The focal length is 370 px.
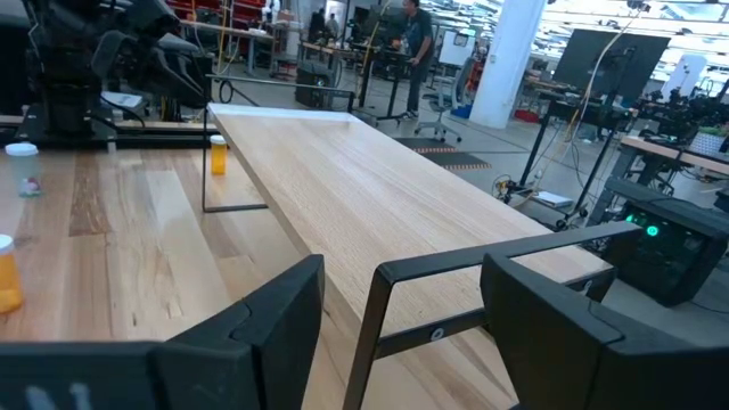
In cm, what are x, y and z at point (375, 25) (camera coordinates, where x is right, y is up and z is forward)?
(6.8, 218.7, 440.9)

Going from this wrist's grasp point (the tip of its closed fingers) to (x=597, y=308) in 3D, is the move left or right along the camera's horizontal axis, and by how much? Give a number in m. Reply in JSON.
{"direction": "right", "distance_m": 0.033}

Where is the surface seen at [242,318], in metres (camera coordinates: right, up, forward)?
(-0.023, -0.020, 0.066)

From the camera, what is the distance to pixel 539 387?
7.5 cm

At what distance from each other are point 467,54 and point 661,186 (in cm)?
315.9

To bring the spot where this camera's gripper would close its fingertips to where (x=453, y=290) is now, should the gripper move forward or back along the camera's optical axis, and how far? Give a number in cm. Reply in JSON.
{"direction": "forward", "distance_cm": 7.8}

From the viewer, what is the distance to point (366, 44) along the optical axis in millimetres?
4548

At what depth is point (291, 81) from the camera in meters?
5.17

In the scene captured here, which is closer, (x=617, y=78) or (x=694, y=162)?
(x=694, y=162)

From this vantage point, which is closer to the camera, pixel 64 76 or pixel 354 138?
pixel 354 138

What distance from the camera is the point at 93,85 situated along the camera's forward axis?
579 millimetres

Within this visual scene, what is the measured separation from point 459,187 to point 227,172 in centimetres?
44.8

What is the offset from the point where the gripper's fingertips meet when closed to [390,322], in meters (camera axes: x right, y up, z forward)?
(-0.002, -0.032, 0.050)

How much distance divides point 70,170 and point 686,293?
9.887 feet

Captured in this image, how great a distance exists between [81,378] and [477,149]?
200.87 inches

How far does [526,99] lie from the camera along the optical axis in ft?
18.79

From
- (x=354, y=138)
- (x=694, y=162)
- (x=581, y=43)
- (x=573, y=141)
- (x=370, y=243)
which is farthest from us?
(x=573, y=141)

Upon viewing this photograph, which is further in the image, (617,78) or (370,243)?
(617,78)

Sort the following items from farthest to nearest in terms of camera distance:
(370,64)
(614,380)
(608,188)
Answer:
1. (370,64)
2. (608,188)
3. (614,380)

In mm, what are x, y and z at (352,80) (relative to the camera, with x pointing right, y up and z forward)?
(-237, 1735, 5037)

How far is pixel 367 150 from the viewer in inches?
15.35

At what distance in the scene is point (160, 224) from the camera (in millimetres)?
451

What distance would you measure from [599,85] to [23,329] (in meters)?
3.38

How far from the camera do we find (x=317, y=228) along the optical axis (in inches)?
8.69

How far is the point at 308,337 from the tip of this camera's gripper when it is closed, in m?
0.04

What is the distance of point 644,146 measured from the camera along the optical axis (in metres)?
2.46

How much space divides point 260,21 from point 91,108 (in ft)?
15.52
